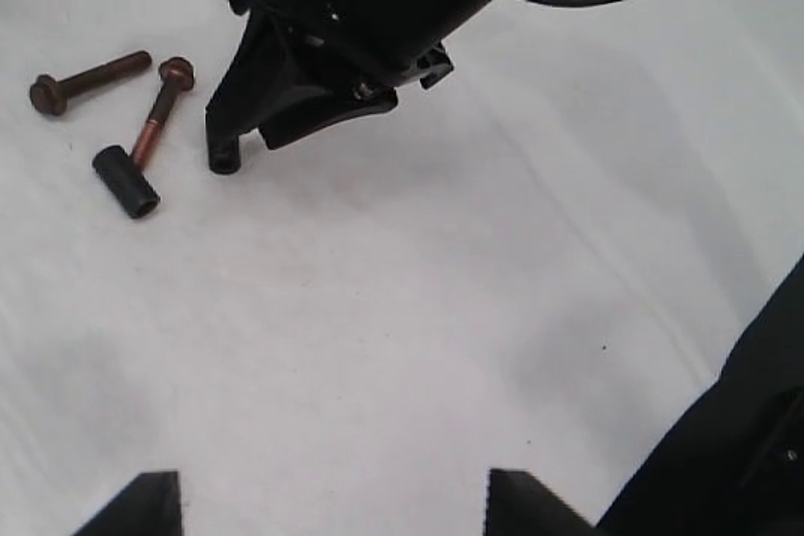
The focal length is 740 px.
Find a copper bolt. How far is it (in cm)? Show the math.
Pixel: (176, 71)
Edge pixels: (146, 167), (182, 59)
Size in the image = sqrt((182 - 146)^2 + (167 - 59)^2) = 114 px
Physical size: about 6.4 cm
Depth = focal length * physical size / size in the image = 740 * 6.4 / 114 = 41.5 cm
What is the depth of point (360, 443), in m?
0.387
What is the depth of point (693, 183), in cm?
60.0
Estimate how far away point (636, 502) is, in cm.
44.8
